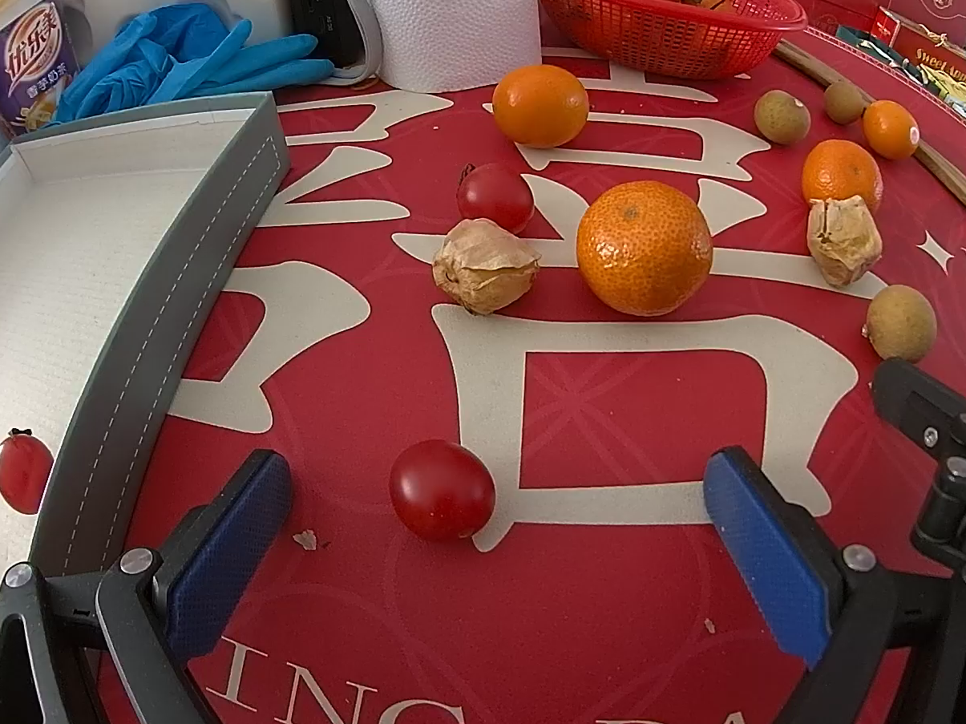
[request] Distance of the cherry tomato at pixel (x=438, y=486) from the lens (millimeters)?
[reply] 94
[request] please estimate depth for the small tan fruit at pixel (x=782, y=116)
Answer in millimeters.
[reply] 182
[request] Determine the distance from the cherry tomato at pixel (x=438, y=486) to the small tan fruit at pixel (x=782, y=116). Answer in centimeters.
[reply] 20.7
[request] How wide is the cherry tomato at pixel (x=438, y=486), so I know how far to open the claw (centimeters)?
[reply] 2.2
